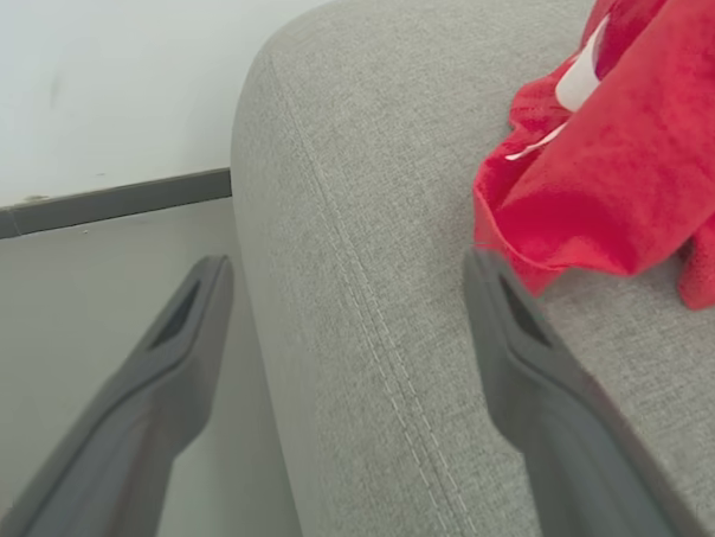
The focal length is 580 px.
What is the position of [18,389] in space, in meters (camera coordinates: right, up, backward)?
(-0.367, -0.130, -0.596)

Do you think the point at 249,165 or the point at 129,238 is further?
the point at 129,238

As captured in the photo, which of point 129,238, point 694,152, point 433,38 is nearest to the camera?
point 694,152

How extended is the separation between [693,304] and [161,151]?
0.674m

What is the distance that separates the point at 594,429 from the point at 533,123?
0.673ft

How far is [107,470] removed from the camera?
0.066m

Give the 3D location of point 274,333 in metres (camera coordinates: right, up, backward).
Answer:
(-0.046, -0.035, -0.314)

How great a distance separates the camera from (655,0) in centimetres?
19.4

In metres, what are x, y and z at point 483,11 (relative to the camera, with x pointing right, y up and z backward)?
(0.074, 0.152, -0.354)

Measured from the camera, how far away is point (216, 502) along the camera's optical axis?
1.714ft

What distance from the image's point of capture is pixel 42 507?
0.060m

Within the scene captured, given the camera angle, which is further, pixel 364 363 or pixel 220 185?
pixel 220 185

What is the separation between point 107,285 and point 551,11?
0.579m

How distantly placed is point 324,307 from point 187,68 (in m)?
0.522

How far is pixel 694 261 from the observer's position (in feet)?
0.604

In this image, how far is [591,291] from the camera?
7.93 inches

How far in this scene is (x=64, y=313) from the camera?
26.43 inches

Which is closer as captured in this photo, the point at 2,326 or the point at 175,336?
the point at 175,336

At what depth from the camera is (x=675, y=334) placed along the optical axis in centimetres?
18.8

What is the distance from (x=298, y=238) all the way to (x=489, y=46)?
14.5 cm

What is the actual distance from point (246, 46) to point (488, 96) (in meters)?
0.470

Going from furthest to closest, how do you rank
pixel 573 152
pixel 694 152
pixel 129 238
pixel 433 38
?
pixel 129 238
pixel 433 38
pixel 573 152
pixel 694 152

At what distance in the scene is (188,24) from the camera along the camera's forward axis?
0.643m
